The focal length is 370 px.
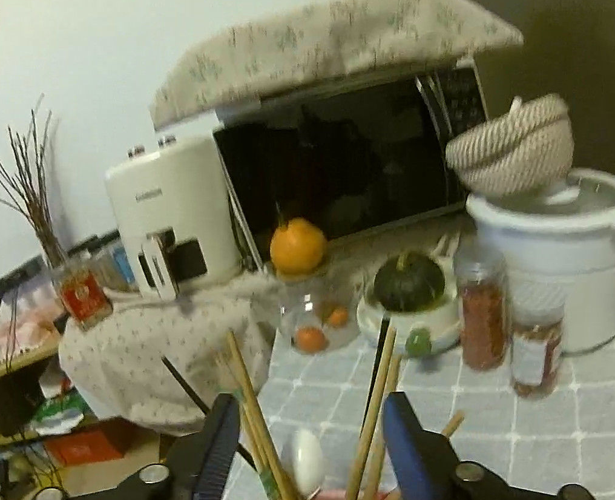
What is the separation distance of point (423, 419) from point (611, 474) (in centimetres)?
22.1

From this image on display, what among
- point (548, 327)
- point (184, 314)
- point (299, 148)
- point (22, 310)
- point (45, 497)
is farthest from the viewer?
point (22, 310)

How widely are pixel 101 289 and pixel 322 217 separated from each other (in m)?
0.50

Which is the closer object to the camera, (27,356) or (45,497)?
(45,497)

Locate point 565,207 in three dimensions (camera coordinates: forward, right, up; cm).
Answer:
(35.0, 29.0, 5.9)

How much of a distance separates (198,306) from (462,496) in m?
0.64

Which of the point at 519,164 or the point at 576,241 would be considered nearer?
the point at 576,241

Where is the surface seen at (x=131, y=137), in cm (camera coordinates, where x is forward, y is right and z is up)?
(83.1, -43.6, 29.6)

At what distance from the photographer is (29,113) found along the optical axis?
2.523ft

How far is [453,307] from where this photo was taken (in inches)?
17.04

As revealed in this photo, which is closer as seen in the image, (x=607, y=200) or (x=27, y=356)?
(x=607, y=200)

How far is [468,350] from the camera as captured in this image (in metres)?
0.41

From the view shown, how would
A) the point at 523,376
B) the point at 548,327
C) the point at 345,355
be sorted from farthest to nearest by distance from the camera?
the point at 345,355, the point at 523,376, the point at 548,327

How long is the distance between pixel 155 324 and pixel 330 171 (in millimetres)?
424

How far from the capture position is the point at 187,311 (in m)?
0.66

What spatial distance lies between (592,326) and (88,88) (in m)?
1.11

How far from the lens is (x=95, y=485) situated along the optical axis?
0.76 metres

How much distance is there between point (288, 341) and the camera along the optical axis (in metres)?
0.59

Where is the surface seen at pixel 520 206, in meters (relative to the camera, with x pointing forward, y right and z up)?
(0.385, 0.248, 0.059)

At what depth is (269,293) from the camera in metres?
0.66

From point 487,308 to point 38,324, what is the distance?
0.98 meters

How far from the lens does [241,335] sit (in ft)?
2.12

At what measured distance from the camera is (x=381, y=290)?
494mm
